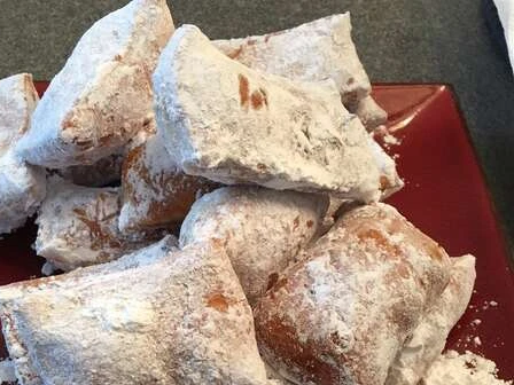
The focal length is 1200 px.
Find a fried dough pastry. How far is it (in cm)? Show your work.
Location: (139, 339)
Edge pixels: (17, 364), (251, 316)
Size in pixels = √((251 − 17)² + (364 − 316)²) = 239 px
Physical size ≈ 8.5 cm
Distance = focal length × physical size ÷ size in pixels = 1200 × 8.5 ÷ 239 = 42.7 cm
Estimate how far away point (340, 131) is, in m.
0.473
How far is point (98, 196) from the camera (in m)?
0.499
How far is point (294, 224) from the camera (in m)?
0.462
